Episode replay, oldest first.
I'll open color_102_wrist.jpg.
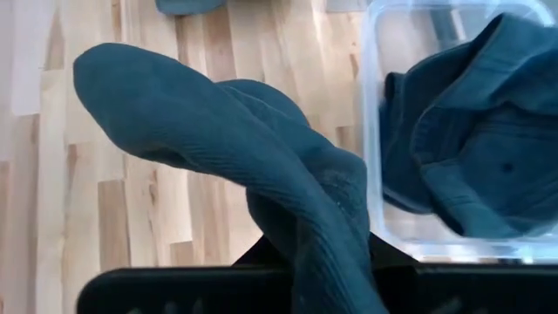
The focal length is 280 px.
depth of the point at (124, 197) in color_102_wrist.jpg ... 41 cm
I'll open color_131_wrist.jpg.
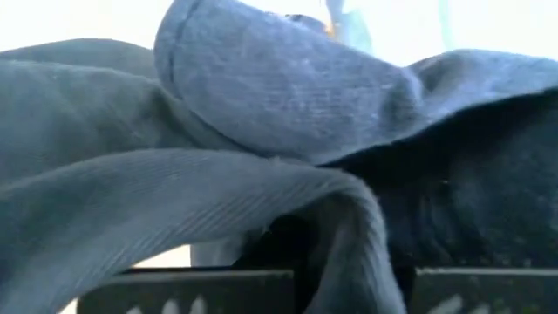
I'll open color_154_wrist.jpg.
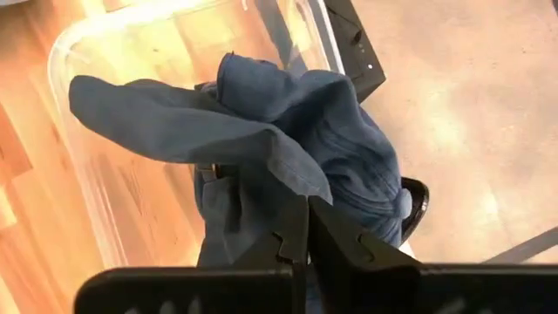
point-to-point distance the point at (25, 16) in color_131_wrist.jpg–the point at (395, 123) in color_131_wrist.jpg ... 32 cm
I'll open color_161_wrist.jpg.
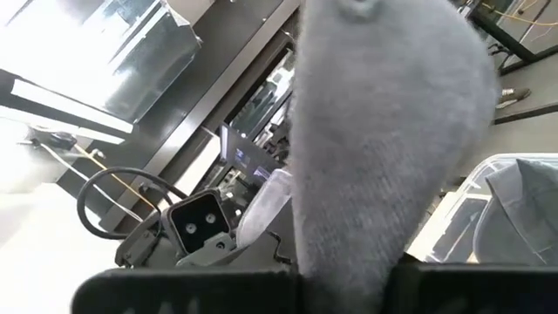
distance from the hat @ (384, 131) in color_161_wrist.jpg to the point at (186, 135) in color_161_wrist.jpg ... 288 cm
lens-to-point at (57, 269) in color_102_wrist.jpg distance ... 39 cm
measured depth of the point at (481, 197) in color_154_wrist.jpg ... 118 cm
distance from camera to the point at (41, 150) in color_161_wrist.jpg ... 244 cm
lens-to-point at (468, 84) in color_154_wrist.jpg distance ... 117 cm
